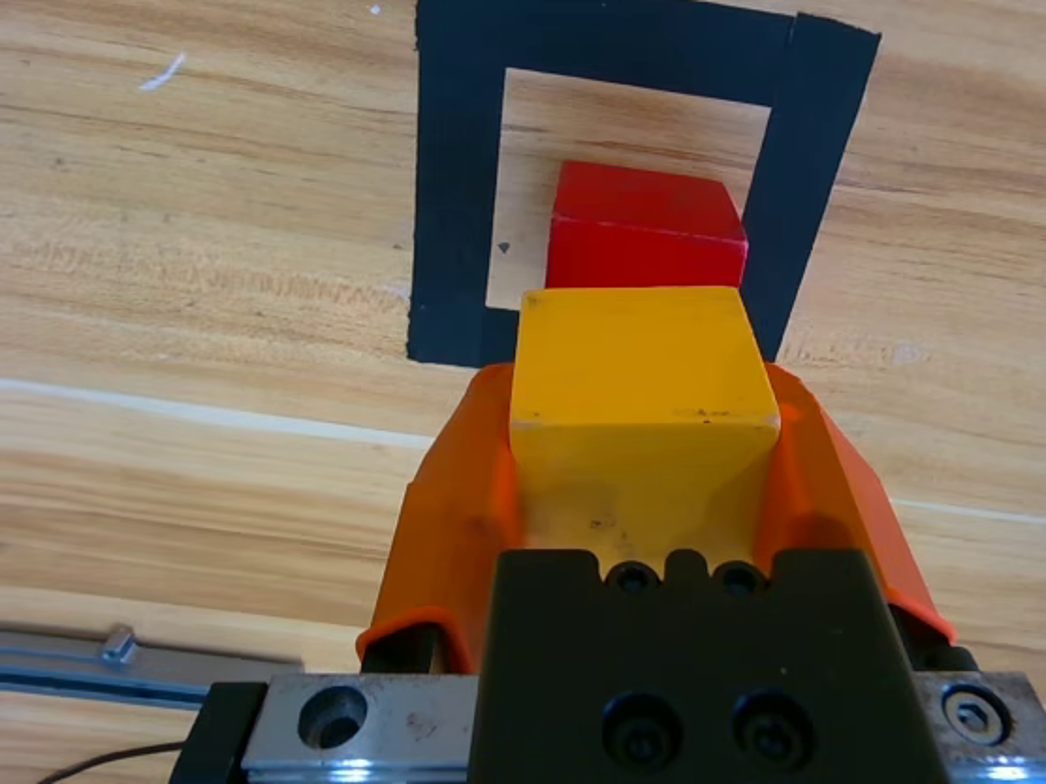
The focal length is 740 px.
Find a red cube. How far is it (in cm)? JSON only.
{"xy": [644, 224], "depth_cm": 14.5}
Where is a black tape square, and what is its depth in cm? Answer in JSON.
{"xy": [461, 164], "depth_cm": 18.0}
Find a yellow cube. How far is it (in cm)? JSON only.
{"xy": [644, 392], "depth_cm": 12.0}
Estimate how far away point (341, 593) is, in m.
0.258
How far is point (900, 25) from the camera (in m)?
0.163
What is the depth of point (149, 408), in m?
0.219
